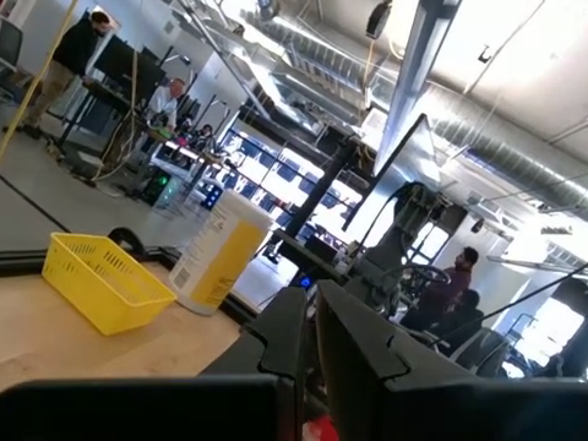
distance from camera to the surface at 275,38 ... 410 centimetres
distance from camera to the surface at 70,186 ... 341 centimetres
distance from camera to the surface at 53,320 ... 42 centimetres
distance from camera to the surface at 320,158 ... 451 centimetres
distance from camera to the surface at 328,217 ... 411 centimetres
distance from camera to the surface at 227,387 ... 4 centimetres
